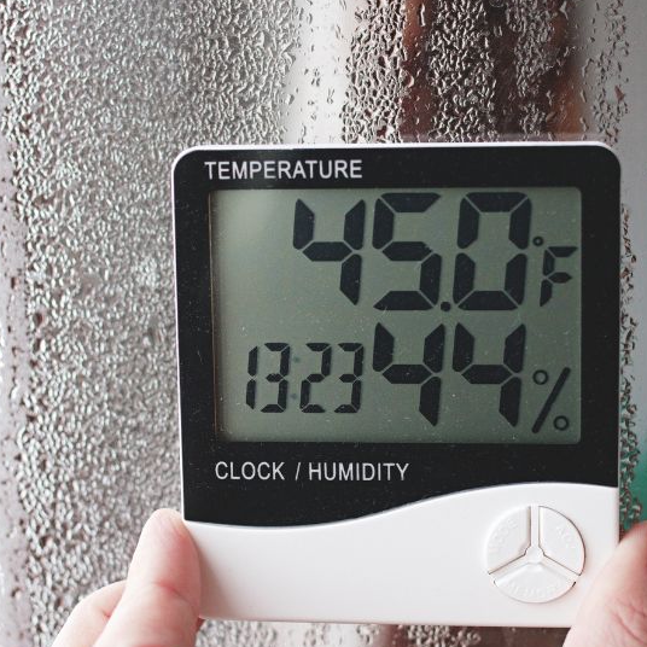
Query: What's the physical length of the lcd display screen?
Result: approximately 8.3 cm
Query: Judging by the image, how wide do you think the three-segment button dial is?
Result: approximately 2.3 cm
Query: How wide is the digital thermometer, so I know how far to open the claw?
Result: approximately 9.9 cm
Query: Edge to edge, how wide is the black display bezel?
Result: approximately 10.6 cm
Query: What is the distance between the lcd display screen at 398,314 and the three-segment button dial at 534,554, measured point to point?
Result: approximately 6.2 cm
